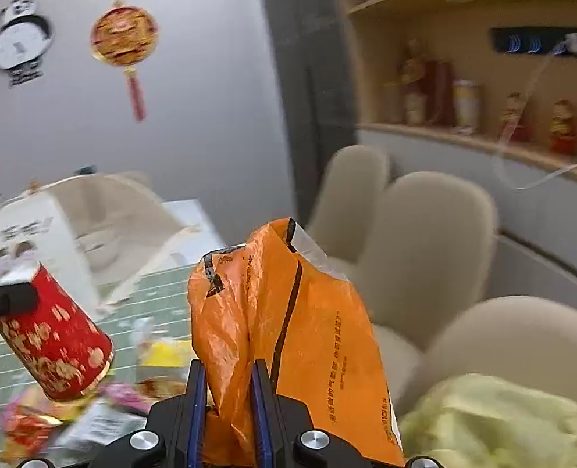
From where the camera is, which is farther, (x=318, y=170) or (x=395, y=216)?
(x=318, y=170)

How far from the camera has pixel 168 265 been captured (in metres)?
0.765

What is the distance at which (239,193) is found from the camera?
7.209ft

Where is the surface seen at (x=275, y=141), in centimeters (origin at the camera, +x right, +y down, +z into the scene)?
(-6.4, -56.8, 215.8)

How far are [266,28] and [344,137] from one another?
0.956 m

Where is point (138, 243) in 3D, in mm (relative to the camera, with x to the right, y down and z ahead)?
(-384, 19, 867)

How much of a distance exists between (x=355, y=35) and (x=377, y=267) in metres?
0.887

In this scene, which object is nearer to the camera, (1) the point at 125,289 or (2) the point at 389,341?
(1) the point at 125,289

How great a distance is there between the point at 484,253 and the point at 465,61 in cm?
78.0

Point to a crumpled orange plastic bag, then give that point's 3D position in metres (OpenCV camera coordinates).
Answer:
(282, 334), at (-0.002, 0.035, 0.124)

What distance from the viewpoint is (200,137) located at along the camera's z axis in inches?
79.14

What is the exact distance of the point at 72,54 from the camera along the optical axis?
5.186ft

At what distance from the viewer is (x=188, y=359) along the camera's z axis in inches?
16.64

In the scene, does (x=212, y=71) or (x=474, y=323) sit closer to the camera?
(x=474, y=323)

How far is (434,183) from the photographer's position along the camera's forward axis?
0.851 m

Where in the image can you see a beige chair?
(573, 338)

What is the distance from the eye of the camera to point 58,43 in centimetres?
152.5

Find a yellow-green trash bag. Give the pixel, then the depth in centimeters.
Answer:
(510,438), 22.1 centimeters

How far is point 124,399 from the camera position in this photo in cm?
33.1

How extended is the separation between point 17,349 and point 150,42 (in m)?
2.026
